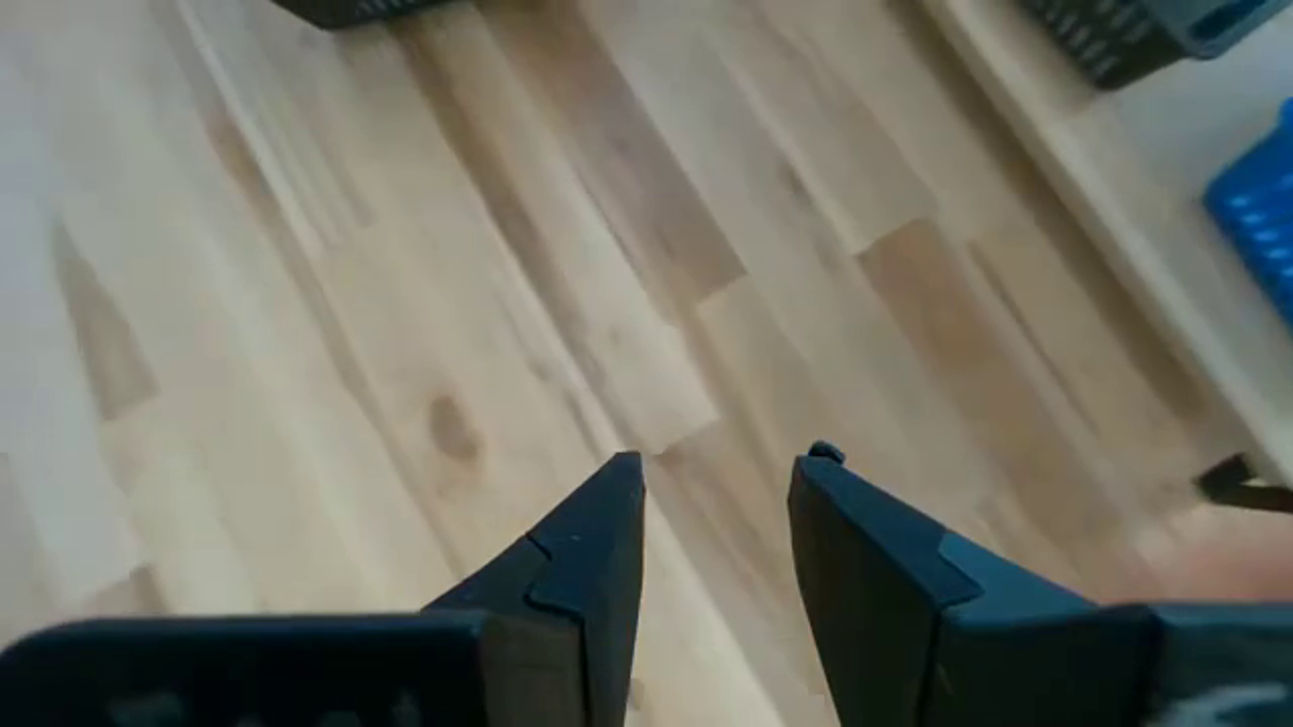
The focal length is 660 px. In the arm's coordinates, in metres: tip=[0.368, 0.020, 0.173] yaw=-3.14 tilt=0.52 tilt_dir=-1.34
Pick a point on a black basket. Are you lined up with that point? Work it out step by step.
Black basket: pixel (1124, 37)
Spot straight below the gripper: (735, 468)
Offset right in the image: about 0.133 m
Offset up in the image: about 0.145 m
Image right, in the arm's axes = (cos(yaw), sin(yaw)) = (cos(-3.14), sin(-3.14)) = (-1.000, -0.002)
Image up, in the arm's axes = (-sin(yaw), cos(yaw)) = (0.002, -1.000)
Move = offset right * image right + offset up * image up = 0.133 * (-1.000, -0.002) + 0.145 * (0.002, -1.000) = (-0.133, -0.145) m
Goal = tip + move = (0.368, 0.020) + (-0.133, -0.145) = (0.235, -0.125) m
Length of the move = sqrt((-0.133)^2 + (-0.145)^2) = 0.197 m
Lined up (within 0.02 m)? 0.197 >= 0.02, so no
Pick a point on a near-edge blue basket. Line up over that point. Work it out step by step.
Near-edge blue basket: pixel (1249, 192)
Spot straight below the gripper: (735, 468)
Offset right in the image: about 0.184 m
Offset up in the image: about 0.098 m
Image right, in the arm's axes = (cos(yaw), sin(yaw)) = (cos(-3.14), sin(-3.14)) = (-1.000, -0.002)
Image up, in the arm's axes = (-sin(yaw), cos(yaw)) = (0.002, -1.000)
Move = offset right * image right + offset up * image up = 0.184 * (-1.000, -0.002) + 0.098 * (0.002, -1.000) = (-0.184, -0.098) m
Goal = tip + move = (0.368, 0.020) + (-0.184, -0.098) = (0.184, -0.078) m
Length of the move = sqrt((-0.184)^2 + (-0.098)^2) = 0.208 m
Lined up before the move (within 0.02 m)? 0.208 >= 0.02, so no
